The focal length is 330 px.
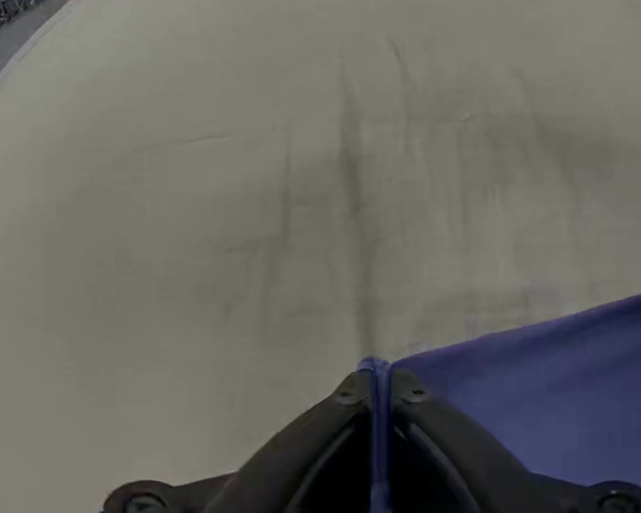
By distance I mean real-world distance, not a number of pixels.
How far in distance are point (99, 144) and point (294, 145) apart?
0.20 meters

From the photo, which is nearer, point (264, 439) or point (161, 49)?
point (264, 439)

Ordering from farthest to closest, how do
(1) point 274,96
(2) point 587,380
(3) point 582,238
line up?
(1) point 274,96 → (3) point 582,238 → (2) point 587,380

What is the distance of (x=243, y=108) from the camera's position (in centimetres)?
25.5

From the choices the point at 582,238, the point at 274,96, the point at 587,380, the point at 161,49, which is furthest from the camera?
the point at 161,49

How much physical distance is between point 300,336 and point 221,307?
0.163 ft

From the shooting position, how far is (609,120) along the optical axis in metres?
0.22

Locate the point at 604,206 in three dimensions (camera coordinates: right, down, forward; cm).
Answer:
(21.2, -3.4, 18.5)

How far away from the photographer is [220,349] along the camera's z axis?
0.591 feet

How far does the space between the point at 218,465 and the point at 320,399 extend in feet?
0.23

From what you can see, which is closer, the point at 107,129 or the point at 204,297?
the point at 204,297

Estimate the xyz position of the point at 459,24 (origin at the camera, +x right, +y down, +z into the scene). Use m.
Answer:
(0.151, -0.266, 0.291)

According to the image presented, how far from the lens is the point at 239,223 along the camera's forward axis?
210 mm

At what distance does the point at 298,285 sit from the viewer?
0.623 feet

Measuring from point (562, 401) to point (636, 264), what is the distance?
125 mm

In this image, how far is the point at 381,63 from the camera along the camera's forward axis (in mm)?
265

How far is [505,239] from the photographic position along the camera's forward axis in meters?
0.19

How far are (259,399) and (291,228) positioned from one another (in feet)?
0.34

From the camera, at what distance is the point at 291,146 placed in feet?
0.76

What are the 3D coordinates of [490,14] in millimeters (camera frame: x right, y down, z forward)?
(203, -304, 301)

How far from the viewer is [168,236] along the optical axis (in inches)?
8.39

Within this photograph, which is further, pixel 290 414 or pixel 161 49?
pixel 161 49

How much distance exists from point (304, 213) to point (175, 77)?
0.733ft
